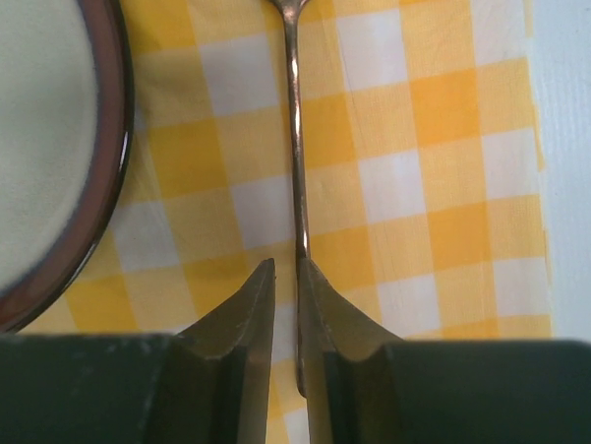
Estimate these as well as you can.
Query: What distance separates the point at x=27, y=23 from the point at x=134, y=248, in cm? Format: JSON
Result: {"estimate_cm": 8.4}
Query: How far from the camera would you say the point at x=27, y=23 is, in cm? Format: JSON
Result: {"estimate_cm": 12.6}
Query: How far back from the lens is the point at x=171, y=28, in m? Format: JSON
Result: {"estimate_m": 0.134}
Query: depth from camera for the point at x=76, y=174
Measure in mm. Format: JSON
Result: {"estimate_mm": 136}
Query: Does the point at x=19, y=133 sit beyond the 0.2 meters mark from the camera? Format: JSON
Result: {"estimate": false}
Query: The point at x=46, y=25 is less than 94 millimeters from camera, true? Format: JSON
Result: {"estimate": false}
